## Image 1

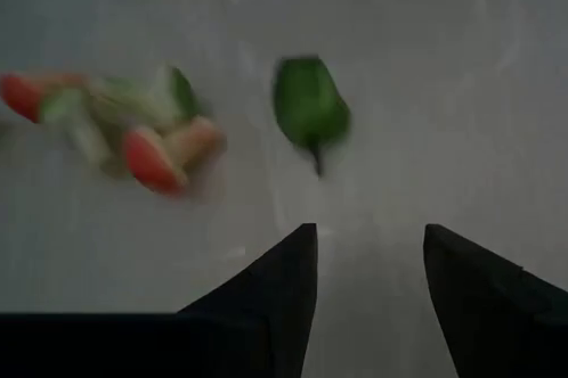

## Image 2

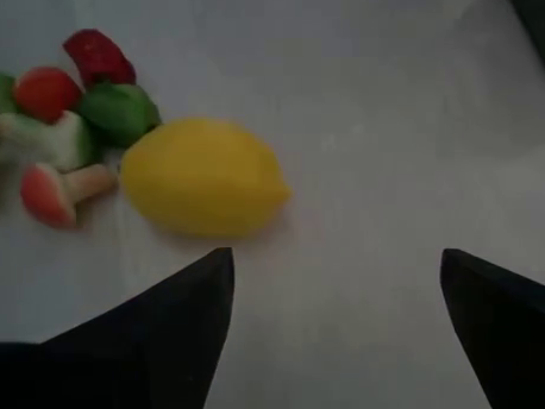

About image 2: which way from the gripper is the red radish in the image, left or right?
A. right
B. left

B. left

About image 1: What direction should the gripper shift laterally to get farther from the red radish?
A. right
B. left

A. right

